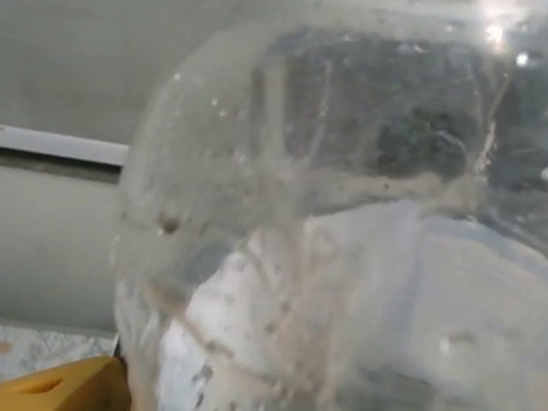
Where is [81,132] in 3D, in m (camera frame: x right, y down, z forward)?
(-0.236, -0.091, 0.729)

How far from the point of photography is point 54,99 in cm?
70.8

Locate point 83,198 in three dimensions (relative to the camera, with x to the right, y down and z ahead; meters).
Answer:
(-0.251, -0.010, 0.789)

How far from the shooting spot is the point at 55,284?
0.853 m

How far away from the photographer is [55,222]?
80.9 cm

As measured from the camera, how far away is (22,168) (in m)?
0.772

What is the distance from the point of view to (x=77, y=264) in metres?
0.839

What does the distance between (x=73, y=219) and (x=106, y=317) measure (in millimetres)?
160

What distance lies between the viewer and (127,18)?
656 mm

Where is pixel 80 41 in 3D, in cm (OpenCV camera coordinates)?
(-22.1, -18.9, 67.1)

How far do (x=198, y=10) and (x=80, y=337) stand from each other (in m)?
0.418

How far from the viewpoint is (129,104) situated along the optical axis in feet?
2.321

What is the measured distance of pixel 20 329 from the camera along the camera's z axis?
28.82 inches

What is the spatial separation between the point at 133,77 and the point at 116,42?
0.144 ft

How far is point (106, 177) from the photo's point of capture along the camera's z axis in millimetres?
771
